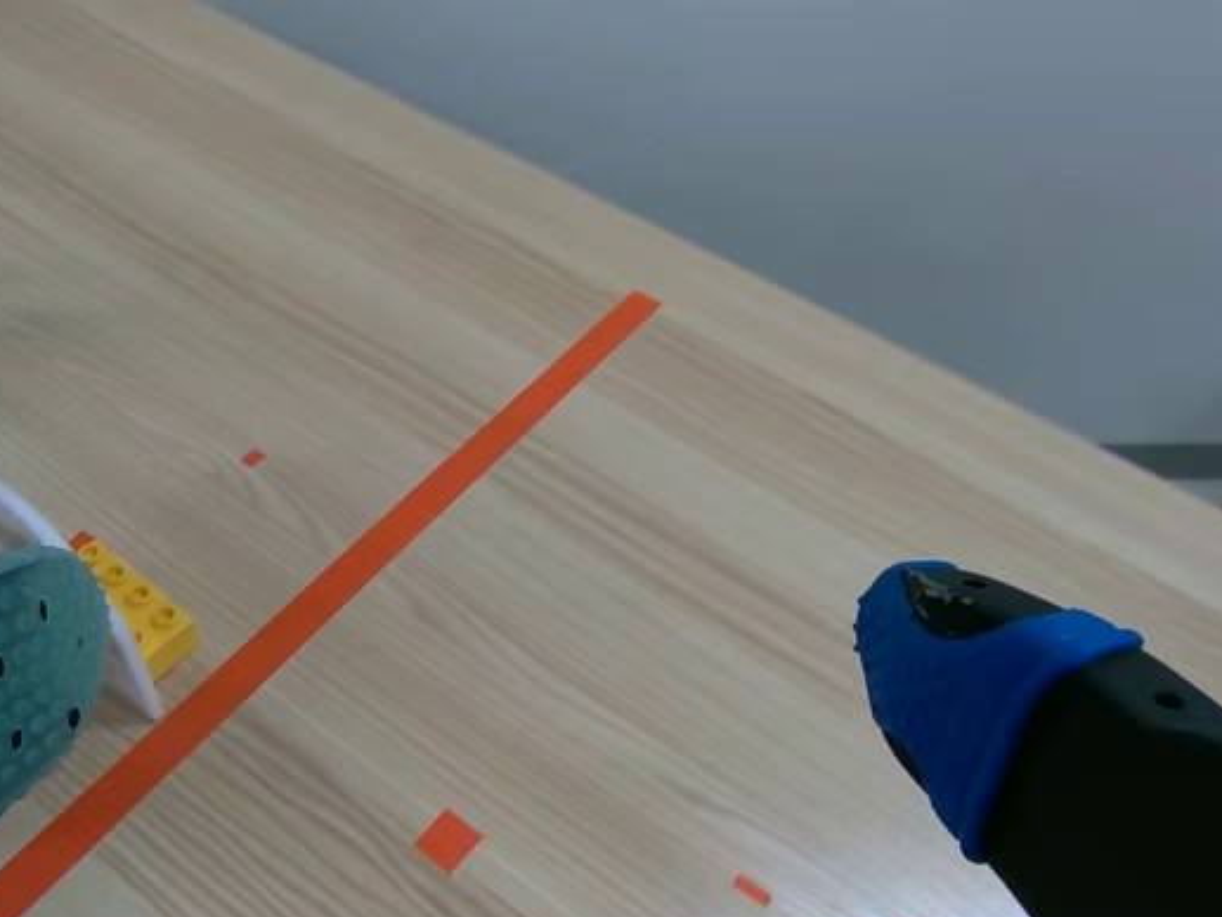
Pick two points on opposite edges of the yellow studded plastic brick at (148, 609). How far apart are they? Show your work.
True span: about 5.7 cm
Opposite edges: (113, 551), (179, 660)
Span in pixels = sqrt((179 - 113)^2 + (660 - 551)^2) = 127 px
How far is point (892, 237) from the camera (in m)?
1.113
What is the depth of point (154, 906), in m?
0.337
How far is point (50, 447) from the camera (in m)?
0.450
